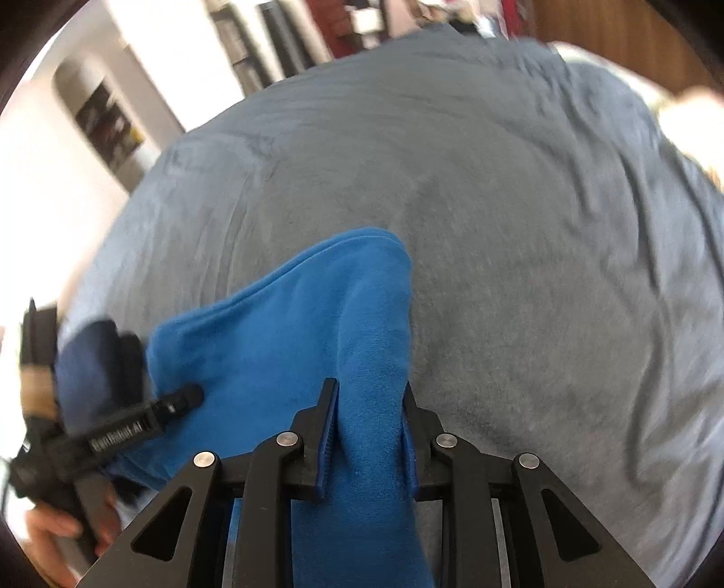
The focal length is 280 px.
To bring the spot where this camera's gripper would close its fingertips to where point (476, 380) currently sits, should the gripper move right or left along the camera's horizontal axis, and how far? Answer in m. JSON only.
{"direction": "right", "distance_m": 0.061}

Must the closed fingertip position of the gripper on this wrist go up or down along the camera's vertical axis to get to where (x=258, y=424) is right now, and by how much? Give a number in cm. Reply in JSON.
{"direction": "down", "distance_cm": 2.4}

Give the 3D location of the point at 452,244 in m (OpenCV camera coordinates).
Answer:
(0.065, -0.050, 0.198)

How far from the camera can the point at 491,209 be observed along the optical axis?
206mm

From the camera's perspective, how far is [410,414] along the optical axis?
0.303ft

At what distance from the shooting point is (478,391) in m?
0.141

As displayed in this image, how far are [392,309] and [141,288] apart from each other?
0.391 m

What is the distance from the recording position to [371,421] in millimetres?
92

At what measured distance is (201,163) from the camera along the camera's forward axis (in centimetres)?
51.3

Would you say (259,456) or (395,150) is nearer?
(259,456)

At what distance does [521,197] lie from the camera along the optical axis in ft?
0.672

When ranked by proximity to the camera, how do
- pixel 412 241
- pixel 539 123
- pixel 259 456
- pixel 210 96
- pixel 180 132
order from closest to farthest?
pixel 259 456 → pixel 412 241 → pixel 539 123 → pixel 210 96 → pixel 180 132

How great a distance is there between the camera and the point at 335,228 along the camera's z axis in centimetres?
24.1

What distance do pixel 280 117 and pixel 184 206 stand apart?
29.7 centimetres

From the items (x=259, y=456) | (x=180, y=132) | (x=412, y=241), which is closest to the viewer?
(x=259, y=456)

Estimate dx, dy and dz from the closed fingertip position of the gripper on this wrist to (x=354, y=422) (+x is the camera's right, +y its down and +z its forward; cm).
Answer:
(-0.5, 0.2, -3.7)

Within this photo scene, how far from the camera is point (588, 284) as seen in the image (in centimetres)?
15.0

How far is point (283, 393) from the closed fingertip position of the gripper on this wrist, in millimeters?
44

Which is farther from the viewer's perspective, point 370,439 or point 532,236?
point 532,236

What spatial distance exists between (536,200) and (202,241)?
374 millimetres

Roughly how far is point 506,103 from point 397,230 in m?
0.332

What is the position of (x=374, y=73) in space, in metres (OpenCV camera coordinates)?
(0.024, -0.606, 0.520)

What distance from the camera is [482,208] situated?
0.685 ft

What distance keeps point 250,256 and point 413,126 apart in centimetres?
26.7

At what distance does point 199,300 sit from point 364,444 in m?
0.239

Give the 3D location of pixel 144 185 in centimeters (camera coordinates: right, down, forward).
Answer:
(-82.3, -47.1, 71.8)

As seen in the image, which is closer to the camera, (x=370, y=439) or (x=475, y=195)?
(x=370, y=439)
